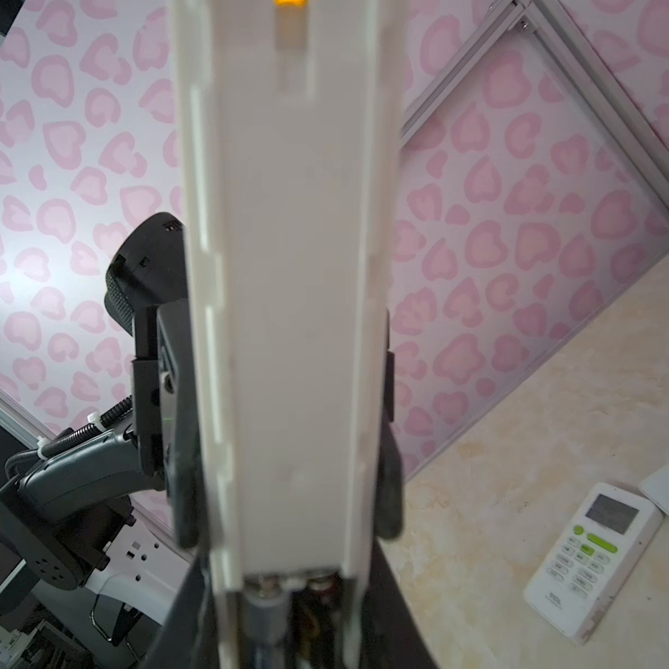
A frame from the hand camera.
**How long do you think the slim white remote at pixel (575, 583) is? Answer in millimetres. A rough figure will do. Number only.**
137

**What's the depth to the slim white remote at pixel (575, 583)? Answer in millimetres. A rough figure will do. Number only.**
343

